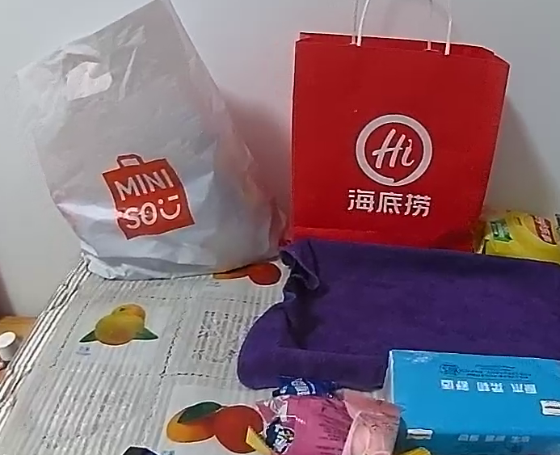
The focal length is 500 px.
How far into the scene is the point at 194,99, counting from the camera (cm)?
49.1 cm.
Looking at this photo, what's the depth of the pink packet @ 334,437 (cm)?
31.0 cm.
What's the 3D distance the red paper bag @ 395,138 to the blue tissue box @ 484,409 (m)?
0.315 m.
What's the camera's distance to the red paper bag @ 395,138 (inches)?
21.1 in.
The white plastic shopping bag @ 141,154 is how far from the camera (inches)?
20.0 in.
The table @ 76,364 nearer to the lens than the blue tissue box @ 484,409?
No.
